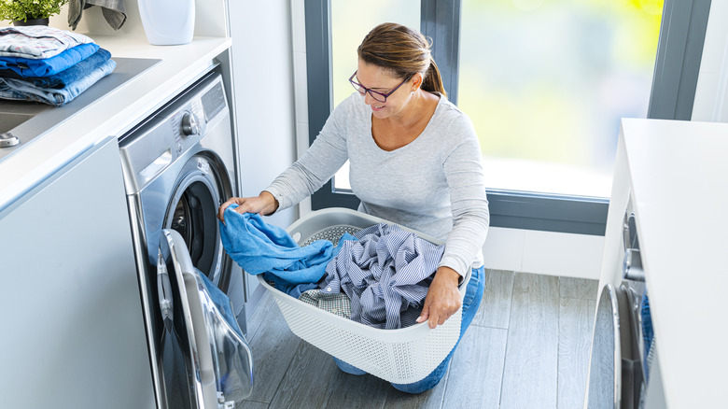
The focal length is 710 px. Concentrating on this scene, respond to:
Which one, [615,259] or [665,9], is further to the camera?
[665,9]

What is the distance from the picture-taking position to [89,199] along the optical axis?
1.29 metres

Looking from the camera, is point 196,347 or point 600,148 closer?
point 196,347

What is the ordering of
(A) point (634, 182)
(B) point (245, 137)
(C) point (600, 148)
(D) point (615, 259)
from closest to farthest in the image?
(A) point (634, 182) → (D) point (615, 259) → (B) point (245, 137) → (C) point (600, 148)

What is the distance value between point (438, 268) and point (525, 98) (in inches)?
41.6

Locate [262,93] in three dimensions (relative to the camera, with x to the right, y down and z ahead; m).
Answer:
(-0.32, -0.35, 2.26)

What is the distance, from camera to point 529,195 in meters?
2.54

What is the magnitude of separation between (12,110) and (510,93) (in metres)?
1.62

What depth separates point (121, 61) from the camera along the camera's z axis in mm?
1751

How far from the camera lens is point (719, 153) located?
46.6 inches

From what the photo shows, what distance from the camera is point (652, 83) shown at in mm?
2311

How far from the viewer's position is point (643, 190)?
3.52ft

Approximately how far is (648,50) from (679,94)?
0.18 meters

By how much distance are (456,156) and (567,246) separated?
948 mm

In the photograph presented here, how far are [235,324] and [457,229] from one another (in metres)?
0.61

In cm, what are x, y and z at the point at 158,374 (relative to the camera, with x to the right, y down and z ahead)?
(-46, 38, 160)

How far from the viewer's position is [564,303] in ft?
8.04

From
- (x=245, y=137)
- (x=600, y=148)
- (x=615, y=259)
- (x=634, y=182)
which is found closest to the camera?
(x=634, y=182)

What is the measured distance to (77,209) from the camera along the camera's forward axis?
49.6 inches

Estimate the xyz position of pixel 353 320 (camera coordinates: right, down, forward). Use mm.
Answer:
(-24, 263, 1604)

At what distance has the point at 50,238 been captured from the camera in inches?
46.6

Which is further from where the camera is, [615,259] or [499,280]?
[499,280]

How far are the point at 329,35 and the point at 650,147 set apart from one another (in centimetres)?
150
